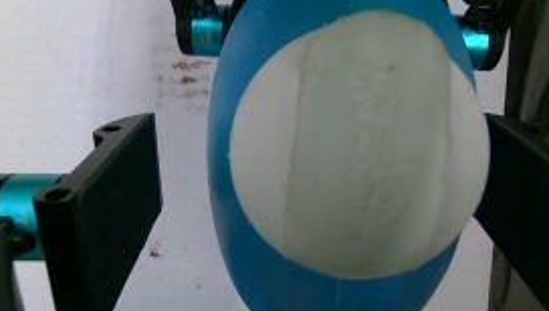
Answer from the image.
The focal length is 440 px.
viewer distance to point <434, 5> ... 0.089 m
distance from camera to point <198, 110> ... 0.332 m
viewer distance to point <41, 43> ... 0.331 m
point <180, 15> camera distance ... 0.123 m
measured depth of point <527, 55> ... 0.347 m
